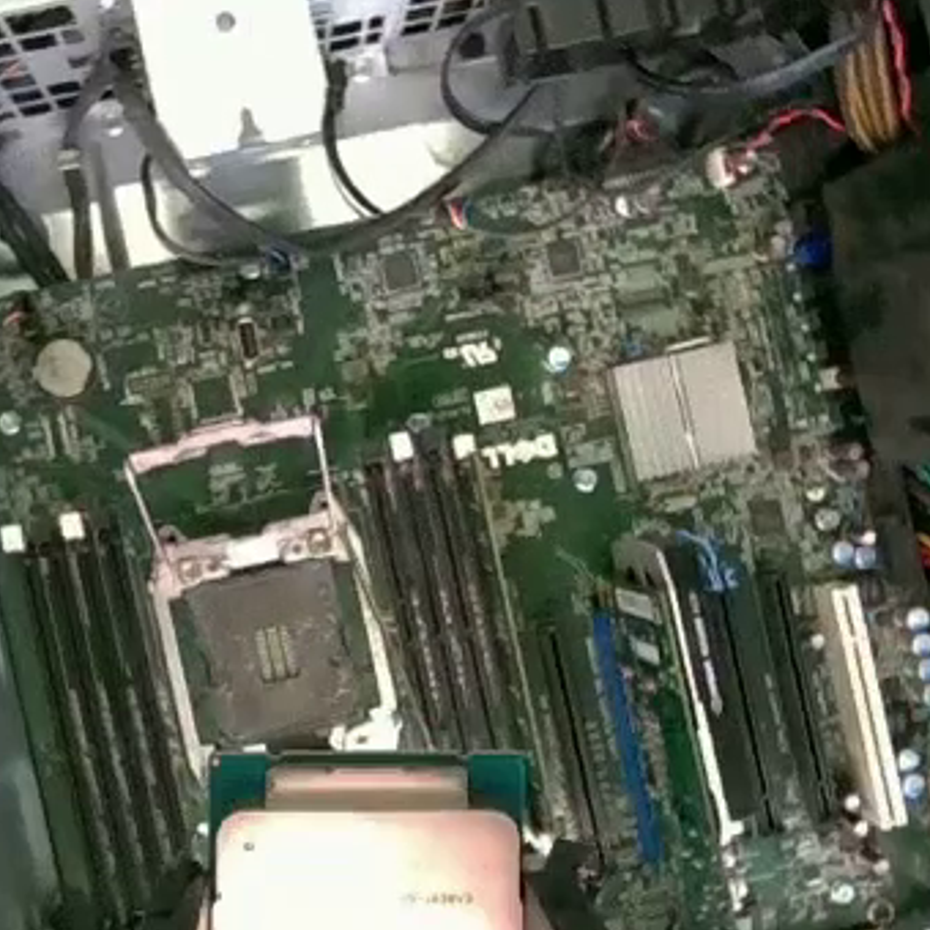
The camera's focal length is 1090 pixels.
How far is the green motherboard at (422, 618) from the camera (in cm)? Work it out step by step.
Actual size ~ 31.2 cm
Endpoints: (24, 697), (893, 527)
Size in pixels = sqrt((893 - 24)**2 + (697 - 527)**2) = 885 px
Distance = focal length * actual size / size in pixels = 1090 * 31.2 / 885 = 38.4 cm
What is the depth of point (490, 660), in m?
0.385
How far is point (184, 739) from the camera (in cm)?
38.2
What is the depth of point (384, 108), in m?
0.390
